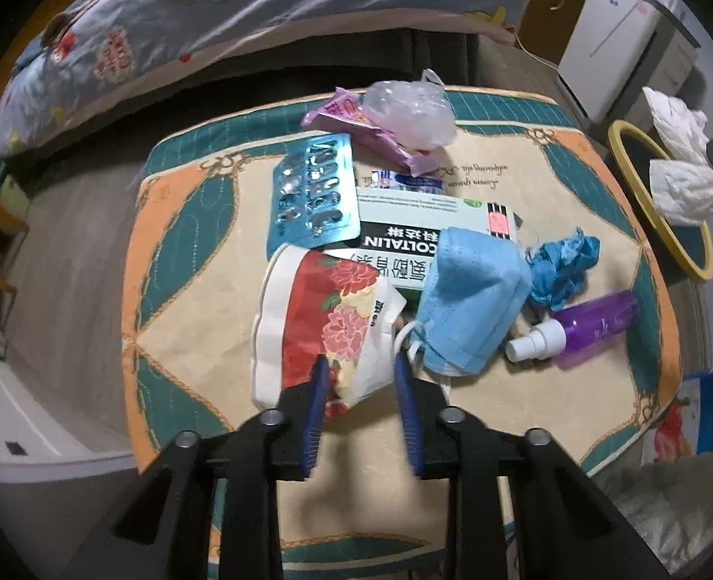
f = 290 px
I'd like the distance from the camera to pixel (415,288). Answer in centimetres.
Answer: Looks like 16.4 centimetres.
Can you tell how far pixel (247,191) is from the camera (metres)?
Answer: Looks like 0.211 metres.
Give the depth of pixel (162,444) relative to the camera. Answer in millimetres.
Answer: 142 millimetres or so.
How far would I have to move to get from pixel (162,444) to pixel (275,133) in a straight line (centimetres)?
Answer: About 26.8 centimetres.
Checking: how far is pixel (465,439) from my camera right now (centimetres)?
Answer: 6.7 centimetres from the camera.
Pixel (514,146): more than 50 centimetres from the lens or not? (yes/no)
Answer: no
